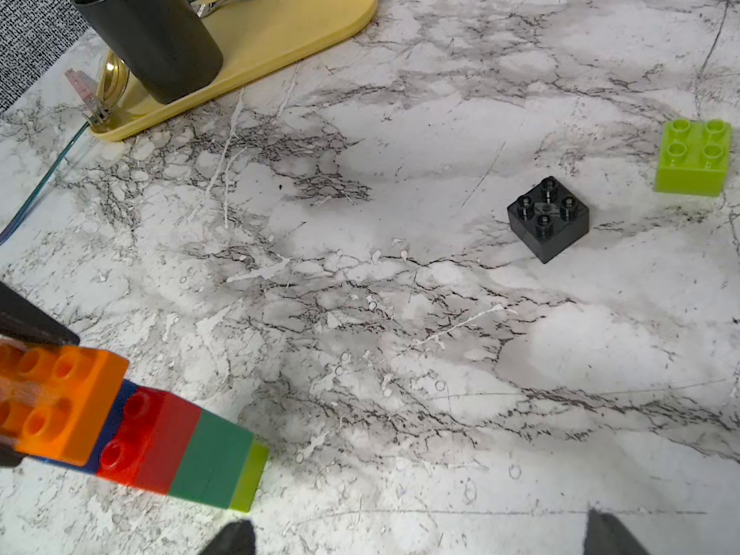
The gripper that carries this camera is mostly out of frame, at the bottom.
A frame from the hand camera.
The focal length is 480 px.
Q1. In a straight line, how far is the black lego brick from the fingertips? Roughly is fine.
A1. The gap is 8 inches.

